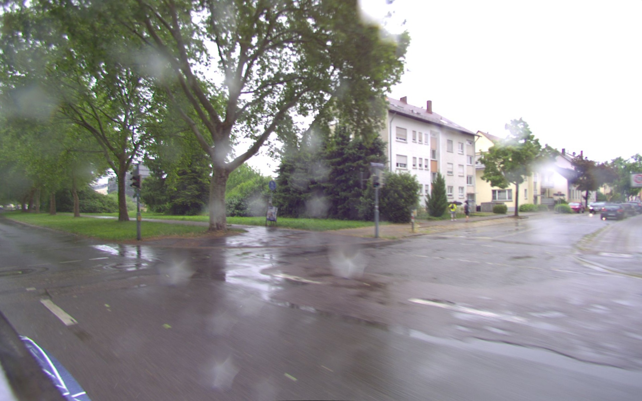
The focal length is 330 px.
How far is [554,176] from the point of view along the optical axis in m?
60.0

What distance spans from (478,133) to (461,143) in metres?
14.3

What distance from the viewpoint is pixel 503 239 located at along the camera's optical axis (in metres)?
14.5

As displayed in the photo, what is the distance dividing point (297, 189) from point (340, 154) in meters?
5.37

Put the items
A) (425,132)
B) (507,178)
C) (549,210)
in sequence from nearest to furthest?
(507,178)
(425,132)
(549,210)

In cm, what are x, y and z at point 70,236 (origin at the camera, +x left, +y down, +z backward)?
(1415, 208, -1922)

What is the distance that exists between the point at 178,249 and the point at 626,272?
43.5 ft

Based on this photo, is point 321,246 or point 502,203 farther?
point 502,203

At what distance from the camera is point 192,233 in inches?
659

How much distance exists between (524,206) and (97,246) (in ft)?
168

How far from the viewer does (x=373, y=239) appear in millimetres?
15323

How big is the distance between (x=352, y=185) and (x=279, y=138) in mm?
9154

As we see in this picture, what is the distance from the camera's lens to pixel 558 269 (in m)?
7.55

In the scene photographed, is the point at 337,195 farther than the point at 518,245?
Yes

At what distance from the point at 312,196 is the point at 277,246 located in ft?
62.0

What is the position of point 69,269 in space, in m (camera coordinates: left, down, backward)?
(6.18, 1.71, -8.35)

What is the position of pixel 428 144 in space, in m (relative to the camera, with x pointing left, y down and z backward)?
(-12.57, -5.92, -37.35)

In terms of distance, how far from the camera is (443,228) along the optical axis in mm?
22091

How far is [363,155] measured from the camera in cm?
2843

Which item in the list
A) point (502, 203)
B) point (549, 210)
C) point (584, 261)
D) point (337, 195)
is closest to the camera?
point (584, 261)

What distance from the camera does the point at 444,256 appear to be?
384 inches

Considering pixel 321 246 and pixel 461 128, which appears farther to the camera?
pixel 461 128

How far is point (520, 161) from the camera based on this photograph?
1242 inches
